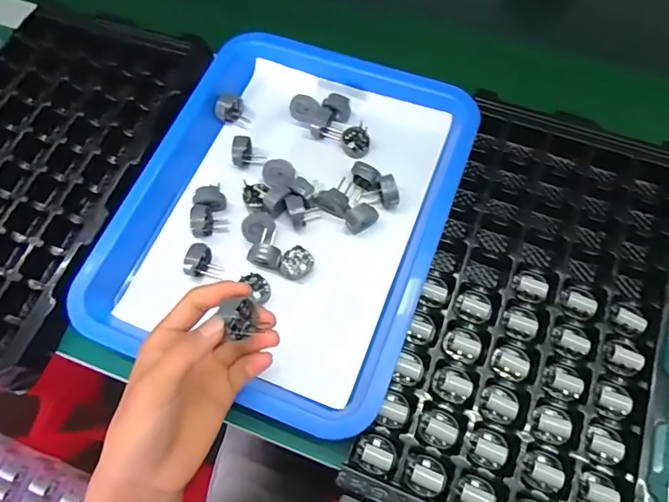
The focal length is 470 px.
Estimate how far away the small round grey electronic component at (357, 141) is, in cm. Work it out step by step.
Opposite edges: (356, 125), (356, 158)
True size ≈ 3.1 cm
Apparent size = 158 - 125 = 33 px
Depth = focal length · true size / apparent size = 470 · 3.1 / 33 = 44.2 cm
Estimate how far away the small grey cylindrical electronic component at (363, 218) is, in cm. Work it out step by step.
Opposite edges: (346, 226), (375, 209)
True size ≈ 3.0 cm
Apparent size = √((375 - 346)² + (226 - 209)²) = 34 px
Depth = focal length · true size / apparent size = 470 · 3.0 / 34 = 41.5 cm
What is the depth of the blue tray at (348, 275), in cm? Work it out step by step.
Opposite edges: (377, 64), (242, 406)
True size ≈ 33.0 cm
Apparent size = √((377 - 242)² + (406 - 64)²) = 368 px
Depth = focal length · true size / apparent size = 470 · 33.0 / 368 = 42.1 cm
